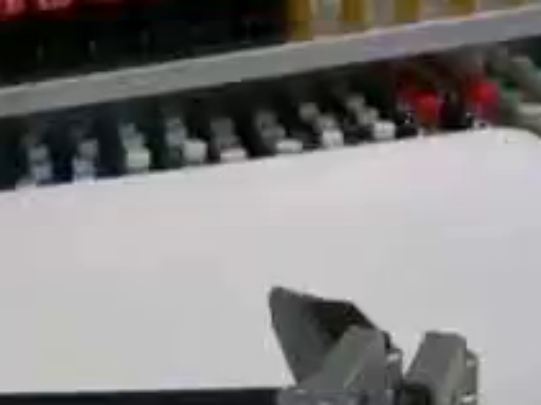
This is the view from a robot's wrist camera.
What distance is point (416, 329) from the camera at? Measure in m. around 0.46 metres
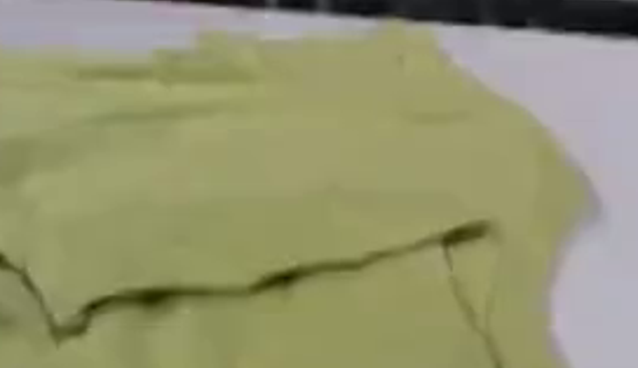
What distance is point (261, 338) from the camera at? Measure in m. around 0.26 metres
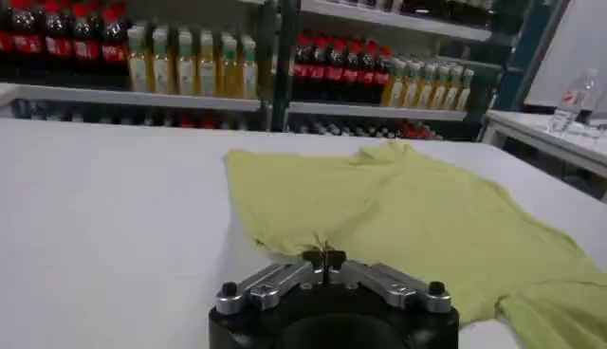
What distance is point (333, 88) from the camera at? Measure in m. around 1.26 metres
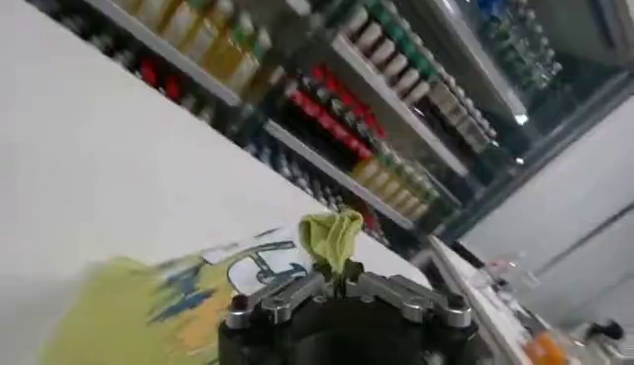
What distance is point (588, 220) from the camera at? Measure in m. around 2.89 metres
